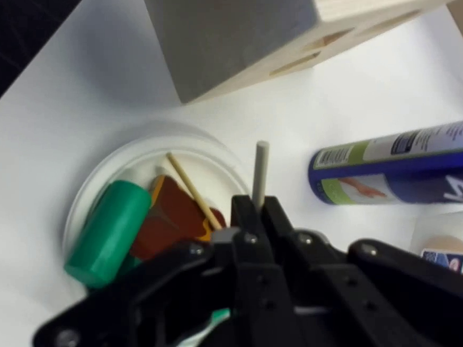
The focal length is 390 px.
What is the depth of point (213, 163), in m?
0.299
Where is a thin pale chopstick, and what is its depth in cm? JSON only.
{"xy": [261, 169], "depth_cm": 17.8}
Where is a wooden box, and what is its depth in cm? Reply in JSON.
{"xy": [233, 35], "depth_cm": 21.5}
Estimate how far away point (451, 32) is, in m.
0.448
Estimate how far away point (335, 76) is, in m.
0.365
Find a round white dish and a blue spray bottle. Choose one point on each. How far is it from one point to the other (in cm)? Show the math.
Round white dish: at (146, 151), depth ≈ 27.6 cm
Blue spray bottle: at (412, 165), depth ≈ 24.9 cm
Difference across the image ≈ 17.3 cm
Depth difference = 27.6 - 24.9 = 2.7 cm
Straight-line distance = √(difference across the image² + depth difference²) = √(17.3² + 2.7²) = 17.5 cm
